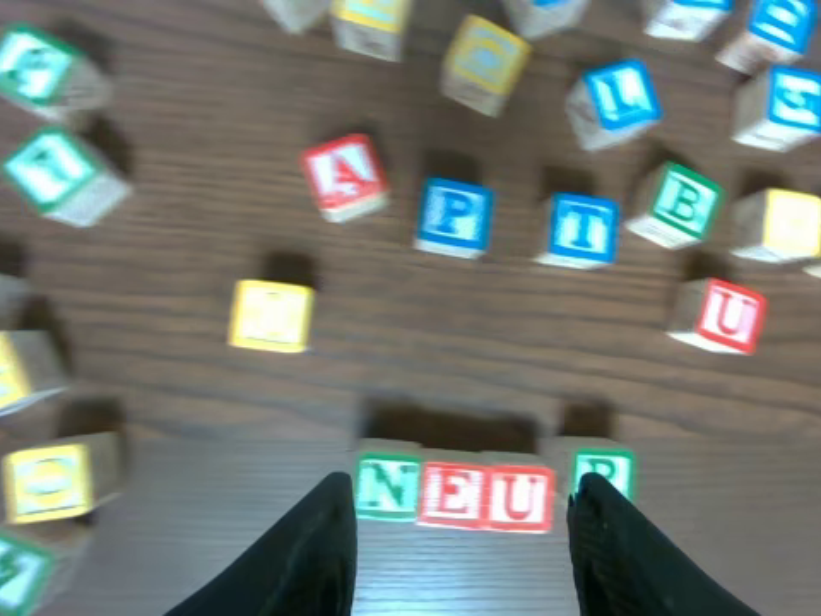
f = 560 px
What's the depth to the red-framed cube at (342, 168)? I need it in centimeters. 25.2cm
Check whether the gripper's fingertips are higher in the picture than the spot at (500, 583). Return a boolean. true
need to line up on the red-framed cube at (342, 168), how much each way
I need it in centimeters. 5.2cm left, 1.8cm up
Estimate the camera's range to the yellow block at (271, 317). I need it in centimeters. 24.5cm
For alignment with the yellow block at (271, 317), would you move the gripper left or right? left
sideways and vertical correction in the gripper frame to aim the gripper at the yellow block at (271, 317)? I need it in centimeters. 8.3cm left, 3.9cm down
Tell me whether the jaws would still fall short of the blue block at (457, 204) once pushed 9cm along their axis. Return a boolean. true
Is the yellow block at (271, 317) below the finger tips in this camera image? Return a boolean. false
